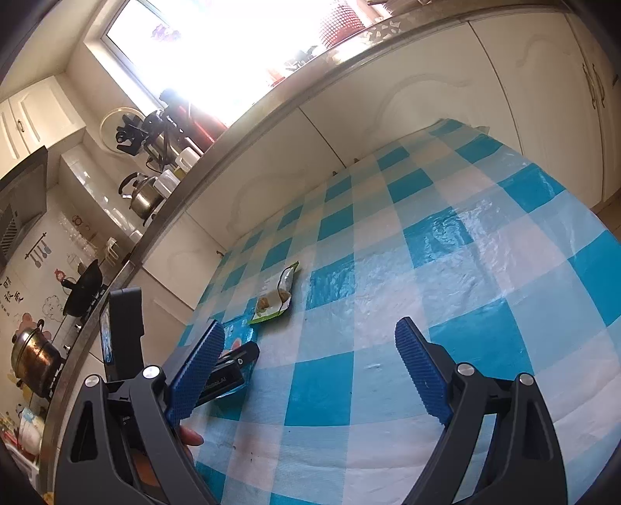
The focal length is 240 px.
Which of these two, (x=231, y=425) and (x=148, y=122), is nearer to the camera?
(x=231, y=425)

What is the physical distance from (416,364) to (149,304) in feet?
3.14

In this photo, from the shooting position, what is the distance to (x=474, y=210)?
17.3 centimetres

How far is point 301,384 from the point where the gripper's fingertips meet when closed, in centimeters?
7.4

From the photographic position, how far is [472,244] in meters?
0.15

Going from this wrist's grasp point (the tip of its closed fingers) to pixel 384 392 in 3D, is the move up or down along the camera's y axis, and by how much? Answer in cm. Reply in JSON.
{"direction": "down", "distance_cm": 4.5}

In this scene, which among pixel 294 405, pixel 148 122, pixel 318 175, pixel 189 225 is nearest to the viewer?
pixel 294 405

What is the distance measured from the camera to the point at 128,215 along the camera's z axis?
100.9 centimetres

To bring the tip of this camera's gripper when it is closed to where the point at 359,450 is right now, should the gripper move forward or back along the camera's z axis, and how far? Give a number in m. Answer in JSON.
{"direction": "back", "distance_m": 0.026}

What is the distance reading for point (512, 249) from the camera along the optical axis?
0.12 metres

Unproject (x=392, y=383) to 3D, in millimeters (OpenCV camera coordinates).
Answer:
(49, 77, 125)

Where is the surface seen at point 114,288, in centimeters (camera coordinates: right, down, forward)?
(-70.9, 11.0, 63.4)

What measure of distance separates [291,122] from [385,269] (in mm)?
357

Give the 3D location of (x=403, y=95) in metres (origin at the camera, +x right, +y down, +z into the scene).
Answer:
(0.169, -0.297, 0.343)

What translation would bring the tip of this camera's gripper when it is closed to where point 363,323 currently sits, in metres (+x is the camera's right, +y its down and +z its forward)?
(0.038, 0.014, 0.047)

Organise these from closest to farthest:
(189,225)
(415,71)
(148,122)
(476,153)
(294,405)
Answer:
(294,405) < (476,153) < (415,71) < (189,225) < (148,122)

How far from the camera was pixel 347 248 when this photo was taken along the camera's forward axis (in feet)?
0.86

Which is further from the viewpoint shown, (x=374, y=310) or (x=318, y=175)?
(x=318, y=175)

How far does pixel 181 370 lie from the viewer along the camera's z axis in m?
0.07

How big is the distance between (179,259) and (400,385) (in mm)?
775

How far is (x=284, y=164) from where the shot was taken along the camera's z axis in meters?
0.47

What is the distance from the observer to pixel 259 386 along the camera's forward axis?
192 millimetres

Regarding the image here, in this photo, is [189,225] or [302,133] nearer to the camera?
[302,133]

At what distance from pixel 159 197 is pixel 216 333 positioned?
1031 mm

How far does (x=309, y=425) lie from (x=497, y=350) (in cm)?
12.9

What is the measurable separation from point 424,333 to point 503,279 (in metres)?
0.07

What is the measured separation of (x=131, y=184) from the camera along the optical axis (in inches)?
33.09
